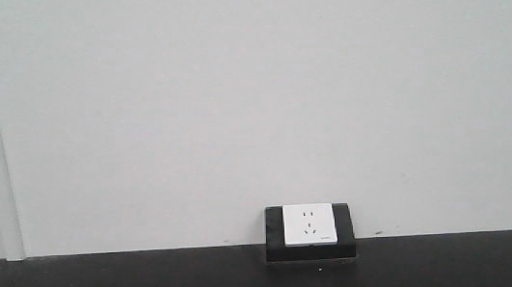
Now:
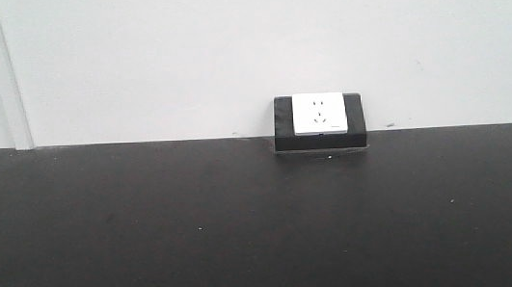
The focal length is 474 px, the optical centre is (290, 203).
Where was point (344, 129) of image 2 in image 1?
[334, 240]
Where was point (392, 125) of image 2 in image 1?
[381, 233]
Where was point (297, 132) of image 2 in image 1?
[288, 243]
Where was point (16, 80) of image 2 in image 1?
[13, 194]
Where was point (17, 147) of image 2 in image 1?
[8, 258]
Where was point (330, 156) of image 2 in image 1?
[320, 268]
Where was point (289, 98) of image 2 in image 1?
[280, 208]
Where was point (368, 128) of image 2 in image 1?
[357, 236]
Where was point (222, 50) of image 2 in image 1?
[215, 164]
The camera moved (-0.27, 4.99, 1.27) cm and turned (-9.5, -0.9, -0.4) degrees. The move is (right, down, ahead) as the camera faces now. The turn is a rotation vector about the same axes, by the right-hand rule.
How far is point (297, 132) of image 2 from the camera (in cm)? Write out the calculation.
Match in image 1: (288, 243)
Lens distortion: small
Without the rotation = (288, 243) rotated by (9.5, 0.9, 0.4) degrees = (295, 164)
Parallax in y = 164 - 132 = 32 px
Pixels from centre = 164 - 203 = -39 px
Depth = (focal length * move down - pixels from centre * move ahead) / parallax = (474 * 4.99 - (-39) * 1.27) / 32 = (2365.26 - (-49.53)) / 32 = 2414.79 / 32 = 75.5 cm
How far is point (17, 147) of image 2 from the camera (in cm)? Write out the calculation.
Match in image 1: (8, 258)
Lens distortion: small
Without the rotation = (8, 258) rotated by (9.5, 0.9, 0.4) degrees = (19, 177)
Parallax in y = 177 - 147 = 30 px
Pixels from centre = 177 - 203 = -26 px
Depth = (focal length * move down - pixels from centre * move ahead) / parallax = (474 * 4.99 - (-26) * 1.27) / 30 = (2365.26 - (-33.02)) / 30 = 2398.28 / 30 = 79.9 cm
